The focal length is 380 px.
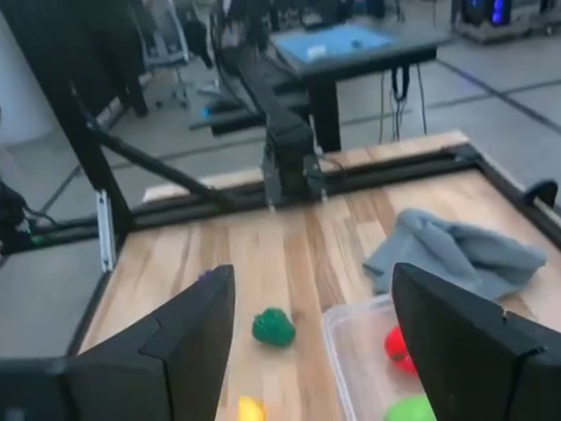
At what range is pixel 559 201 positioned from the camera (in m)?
1.966

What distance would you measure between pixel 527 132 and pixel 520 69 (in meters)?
1.256

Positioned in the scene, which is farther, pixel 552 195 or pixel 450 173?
pixel 450 173

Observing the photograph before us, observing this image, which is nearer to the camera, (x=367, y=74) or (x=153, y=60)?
(x=367, y=74)

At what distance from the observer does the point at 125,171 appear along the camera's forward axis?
3.248 m

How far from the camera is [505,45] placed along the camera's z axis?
4.075m

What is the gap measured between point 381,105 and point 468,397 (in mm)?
3410

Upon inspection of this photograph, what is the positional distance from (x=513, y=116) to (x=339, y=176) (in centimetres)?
263.1

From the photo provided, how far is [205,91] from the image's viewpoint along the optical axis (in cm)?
123.2

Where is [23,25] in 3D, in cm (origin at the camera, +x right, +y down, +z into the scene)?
(-38.3, -27.6, 56.1)

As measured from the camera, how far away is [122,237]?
2.531 ft

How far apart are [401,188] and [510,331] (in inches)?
28.29

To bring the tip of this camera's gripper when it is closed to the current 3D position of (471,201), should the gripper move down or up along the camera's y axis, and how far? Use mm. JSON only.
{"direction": "up", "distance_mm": 35}

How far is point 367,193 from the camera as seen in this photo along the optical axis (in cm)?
75.7

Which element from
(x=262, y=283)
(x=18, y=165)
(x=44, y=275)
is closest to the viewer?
(x=262, y=283)

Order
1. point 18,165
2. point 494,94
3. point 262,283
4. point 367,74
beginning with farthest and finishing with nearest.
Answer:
point 18,165
point 494,94
point 367,74
point 262,283

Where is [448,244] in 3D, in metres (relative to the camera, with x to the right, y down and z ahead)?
(0.226, 0.047, 0.512)

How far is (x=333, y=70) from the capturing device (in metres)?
1.052

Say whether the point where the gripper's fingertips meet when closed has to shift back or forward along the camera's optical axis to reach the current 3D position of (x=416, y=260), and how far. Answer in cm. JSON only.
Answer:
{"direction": "forward", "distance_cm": 41.7}

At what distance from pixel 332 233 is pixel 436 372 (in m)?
0.599

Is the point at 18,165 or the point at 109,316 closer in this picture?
the point at 109,316

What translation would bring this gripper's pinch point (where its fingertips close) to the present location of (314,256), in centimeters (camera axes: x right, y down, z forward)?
(4.7, 5.8, 52.5)

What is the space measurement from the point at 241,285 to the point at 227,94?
0.712 metres

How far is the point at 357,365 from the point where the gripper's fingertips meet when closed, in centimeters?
40.2

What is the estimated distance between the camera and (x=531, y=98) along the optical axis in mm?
2969

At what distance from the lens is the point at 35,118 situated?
367.4 centimetres

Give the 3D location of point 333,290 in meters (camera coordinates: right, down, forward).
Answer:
(0.079, 0.120, 0.567)
